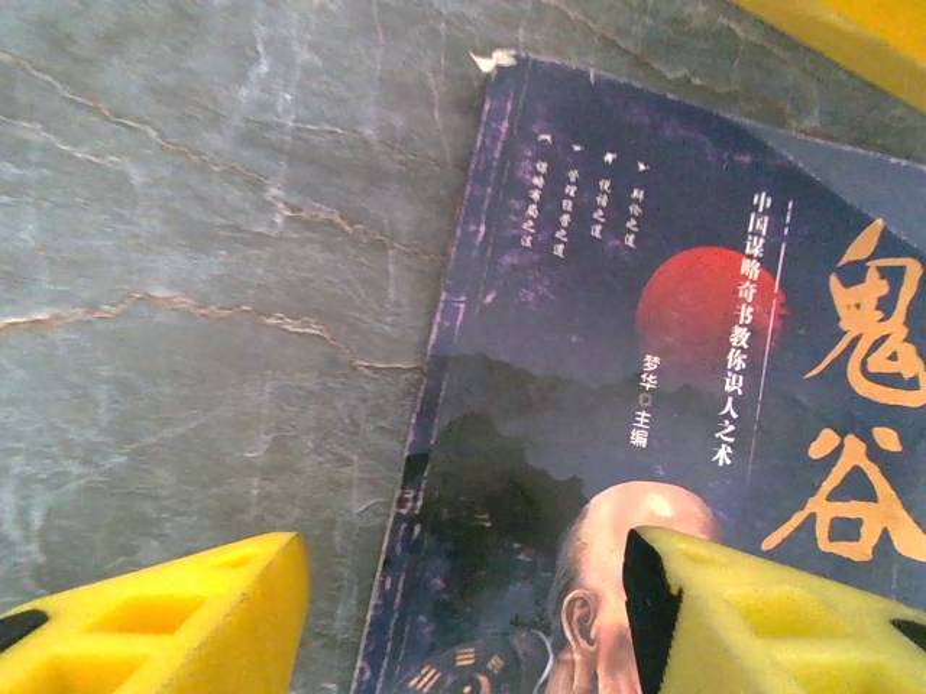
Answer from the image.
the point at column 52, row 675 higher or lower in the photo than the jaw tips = lower
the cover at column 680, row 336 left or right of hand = right
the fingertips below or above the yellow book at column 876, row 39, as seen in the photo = below
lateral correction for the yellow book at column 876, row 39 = right
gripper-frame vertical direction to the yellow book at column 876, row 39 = up
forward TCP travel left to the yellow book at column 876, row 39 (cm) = 11.3
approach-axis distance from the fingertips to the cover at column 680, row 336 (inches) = 2.1
